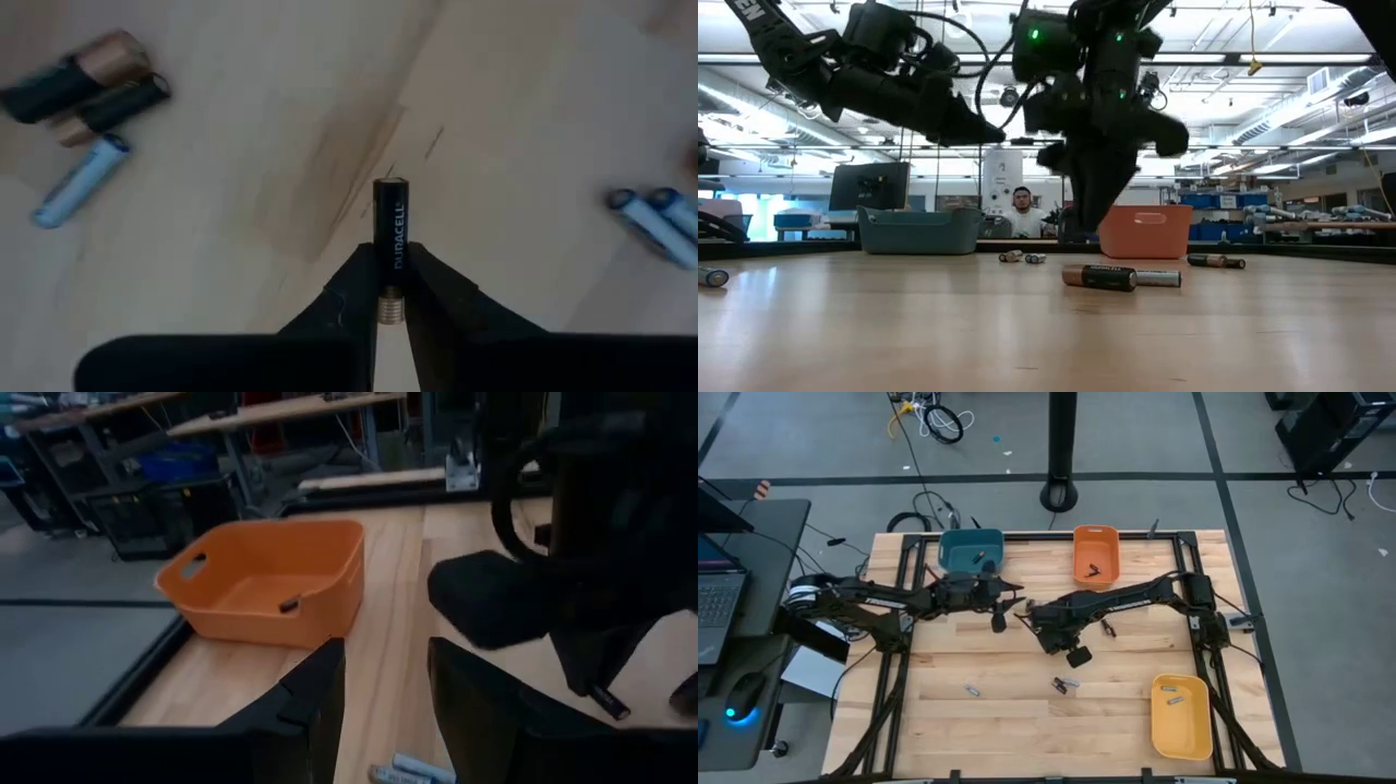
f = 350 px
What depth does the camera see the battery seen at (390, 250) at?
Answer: about 9.6 centimeters
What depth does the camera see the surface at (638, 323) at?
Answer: about 15.3 centimeters
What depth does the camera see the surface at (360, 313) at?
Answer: about 6.4 centimeters
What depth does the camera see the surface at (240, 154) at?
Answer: about 13.6 centimeters
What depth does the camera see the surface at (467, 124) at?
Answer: about 13.6 centimeters
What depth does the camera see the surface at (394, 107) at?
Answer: about 13.4 centimeters
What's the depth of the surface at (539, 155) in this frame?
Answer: about 13.9 centimeters
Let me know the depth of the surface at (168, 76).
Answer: about 13.0 centimeters
